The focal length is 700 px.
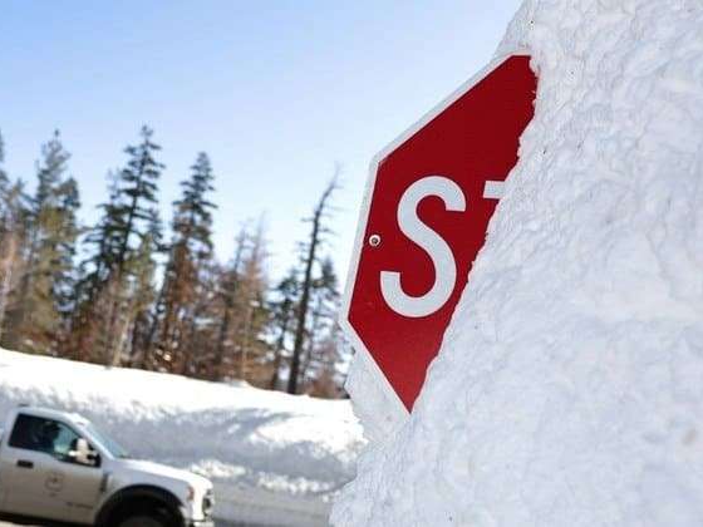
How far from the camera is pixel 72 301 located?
43.5m

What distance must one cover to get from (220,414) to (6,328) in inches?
993

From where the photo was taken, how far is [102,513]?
8280 mm

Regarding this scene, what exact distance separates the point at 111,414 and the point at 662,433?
17.9 m

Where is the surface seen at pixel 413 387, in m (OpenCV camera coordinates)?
(0.16, 0.31, 1.79)

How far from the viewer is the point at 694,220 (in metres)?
1.08

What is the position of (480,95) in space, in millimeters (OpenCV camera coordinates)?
(336, -439, 1867)

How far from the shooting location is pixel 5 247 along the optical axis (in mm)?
36394

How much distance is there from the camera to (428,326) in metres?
1.81

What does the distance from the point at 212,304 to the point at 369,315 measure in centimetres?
4232

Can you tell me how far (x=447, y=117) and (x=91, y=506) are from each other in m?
8.12

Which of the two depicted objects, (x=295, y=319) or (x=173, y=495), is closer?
(x=173, y=495)

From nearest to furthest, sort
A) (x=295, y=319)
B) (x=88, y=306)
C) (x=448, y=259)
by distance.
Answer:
1. (x=448, y=259)
2. (x=88, y=306)
3. (x=295, y=319)

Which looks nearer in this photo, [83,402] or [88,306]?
[83,402]

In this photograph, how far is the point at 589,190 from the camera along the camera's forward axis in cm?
136

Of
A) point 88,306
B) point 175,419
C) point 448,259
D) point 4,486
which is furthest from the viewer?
point 88,306

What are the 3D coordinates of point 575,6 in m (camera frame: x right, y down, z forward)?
(0.55, -0.63, 1.75)

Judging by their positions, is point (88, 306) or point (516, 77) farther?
point (88, 306)

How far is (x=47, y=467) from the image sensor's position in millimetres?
8537

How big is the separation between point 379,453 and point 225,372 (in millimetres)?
40321

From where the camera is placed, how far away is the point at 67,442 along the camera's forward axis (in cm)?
880

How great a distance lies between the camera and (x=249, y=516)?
42.3 feet

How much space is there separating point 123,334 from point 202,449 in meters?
11.9
